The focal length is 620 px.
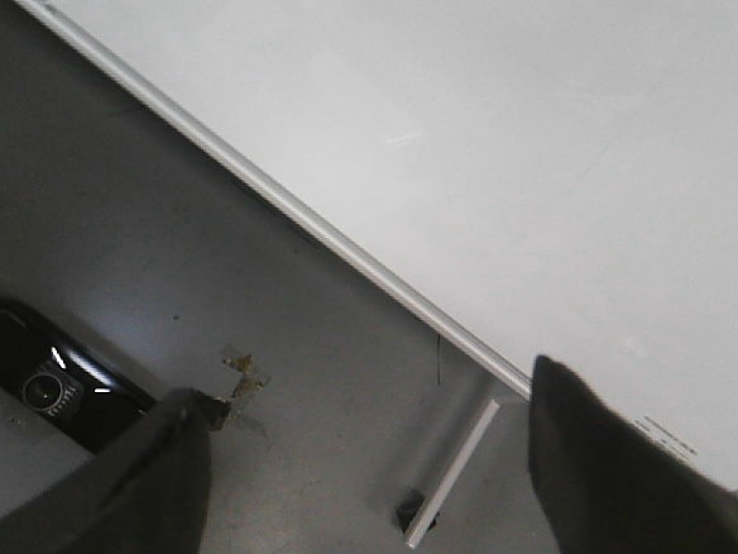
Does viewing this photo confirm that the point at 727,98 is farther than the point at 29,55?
No

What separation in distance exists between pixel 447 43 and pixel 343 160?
0.10m

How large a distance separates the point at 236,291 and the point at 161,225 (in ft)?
0.57

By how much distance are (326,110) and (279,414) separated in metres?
0.78

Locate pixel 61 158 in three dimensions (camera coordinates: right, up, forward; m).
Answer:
(-0.526, 0.202, 1.062)

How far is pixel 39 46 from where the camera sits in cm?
108.2

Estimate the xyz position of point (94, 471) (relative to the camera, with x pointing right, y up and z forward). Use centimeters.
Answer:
(-3.7, -2.6, 8.4)

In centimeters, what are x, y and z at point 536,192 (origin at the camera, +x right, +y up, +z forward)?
(9.8, 4.9, 36.5)

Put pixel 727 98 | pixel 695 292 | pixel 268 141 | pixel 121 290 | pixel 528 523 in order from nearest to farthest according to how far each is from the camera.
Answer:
pixel 727 98, pixel 695 292, pixel 268 141, pixel 121 290, pixel 528 523

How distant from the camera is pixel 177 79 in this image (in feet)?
1.36

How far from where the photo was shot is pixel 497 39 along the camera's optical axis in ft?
1.06

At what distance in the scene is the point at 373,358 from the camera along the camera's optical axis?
1124 millimetres

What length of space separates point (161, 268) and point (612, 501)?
106.0 centimetres

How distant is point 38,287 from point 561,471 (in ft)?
3.52

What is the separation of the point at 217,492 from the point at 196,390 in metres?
0.17

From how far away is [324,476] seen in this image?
42.28 inches

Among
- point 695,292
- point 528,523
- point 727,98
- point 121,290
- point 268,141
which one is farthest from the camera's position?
point 528,523

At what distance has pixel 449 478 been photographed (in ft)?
3.31

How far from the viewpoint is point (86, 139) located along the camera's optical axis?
3.535 ft

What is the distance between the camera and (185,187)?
1.10m

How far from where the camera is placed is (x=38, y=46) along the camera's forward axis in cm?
108.2

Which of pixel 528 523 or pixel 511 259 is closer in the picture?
pixel 511 259

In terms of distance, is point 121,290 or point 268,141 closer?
point 268,141
